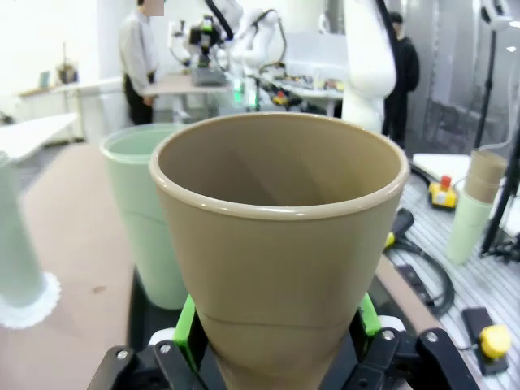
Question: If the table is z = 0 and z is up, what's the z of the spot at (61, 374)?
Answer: It's 0.000 m up.

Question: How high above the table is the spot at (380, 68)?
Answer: It's 0.223 m up.

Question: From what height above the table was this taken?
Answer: The camera is at 0.228 m.

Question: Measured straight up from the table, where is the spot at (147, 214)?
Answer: Its height is 0.119 m.

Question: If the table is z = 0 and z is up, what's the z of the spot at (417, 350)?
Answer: It's 0.143 m up.

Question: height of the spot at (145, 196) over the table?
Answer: It's 0.135 m up.

